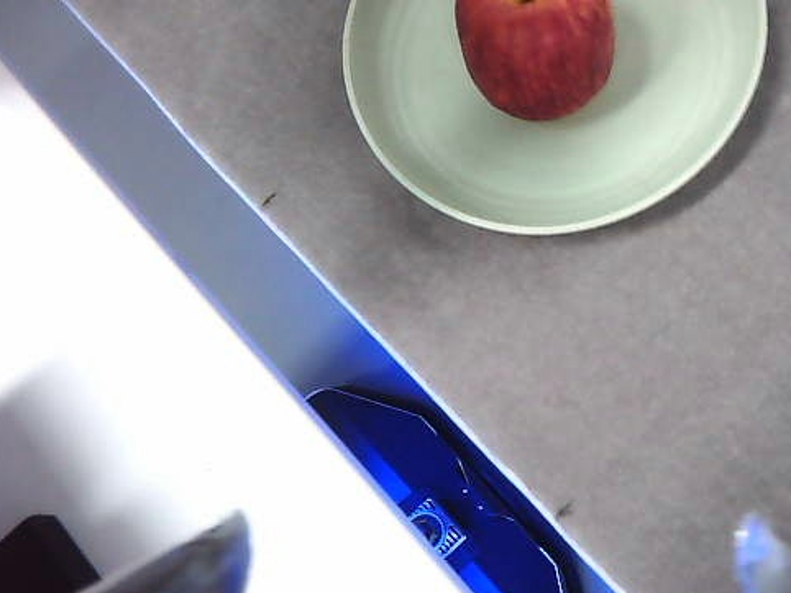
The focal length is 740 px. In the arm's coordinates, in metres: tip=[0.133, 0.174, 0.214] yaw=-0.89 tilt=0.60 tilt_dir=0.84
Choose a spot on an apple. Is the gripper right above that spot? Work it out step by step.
Apple: at (535, 50)
Where the gripper would land: (544, 547)
Error right in the picture ≈ -0.001 m
Error up in the picture ≈ 0.199 m
Picture right, in the arm's axes = (cos(yaw), sin(yaw)) = (cos(-0.89), sin(-0.89)) = (0.629, -0.777)
Picture up, in the arm's axes = (-sin(yaw), cos(yaw)) = (0.777, 0.629)
Move = error right · picture right + error up · picture up = -0.001 · (0.629, -0.777) + 0.199 · (0.777, 0.629) = (0.154, 0.126) m
New position = tip + move = (0.133, 0.174) + (0.154, 0.126) = (0.287, 0.300) m
Distance to move = √(0.154² + 0.126²) = 0.199 m
Lined up (within 0.02 m)? 0.199 ≥ 0.02, so no
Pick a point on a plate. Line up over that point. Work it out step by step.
Plate: at (650, 142)
Where the gripper would land: (544, 547)
Error right in the picture ≈ 0.052 m
Error up in the picture ≈ 0.192 m
Picture right, in the arm's axes = (cos(yaw), sin(yaw)) = (cos(-0.89), sin(-0.89)) = (0.629, -0.777)
Picture up, in the arm's axes = (-sin(yaw), cos(yaw)) = (0.777, 0.629)
Move = error right · picture right + error up · picture up = 0.052 · (0.629, -0.777) + 0.192 · (0.777, 0.629) = (0.182, 0.080) m
New position = tip + move = (0.133, 0.174) + (0.182, 0.080) = (0.315, 0.254) m
Distance to move = √(0.182² + 0.080²) = 0.199 m
Already lined up (within 0.02 m)? 0.199 ≥ 0.02, so no
